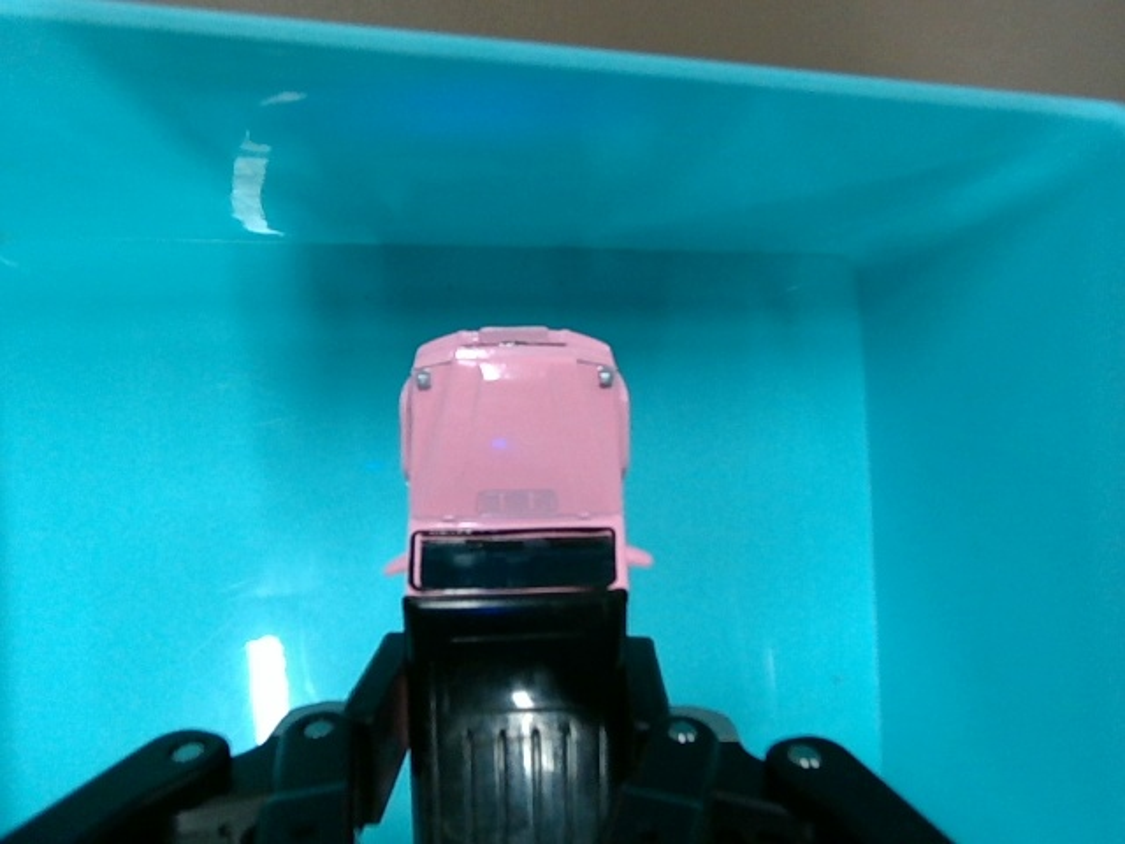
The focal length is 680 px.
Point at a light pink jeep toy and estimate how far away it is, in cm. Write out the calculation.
Location: (514, 412)
Edge pixels: (514, 327), (519, 589)
Apparent size = √((519 − 514)² + (589 − 327)²) = 262 px
Physical size ≈ 5.4 cm
Distance from the camera = focal length × physical size / apparent size = 680 × 5.4 / 262 = 14.0 cm
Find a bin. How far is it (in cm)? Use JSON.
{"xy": [849, 282], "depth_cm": 26.0}
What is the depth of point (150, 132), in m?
0.146
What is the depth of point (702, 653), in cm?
24.4
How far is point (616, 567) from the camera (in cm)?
13.6
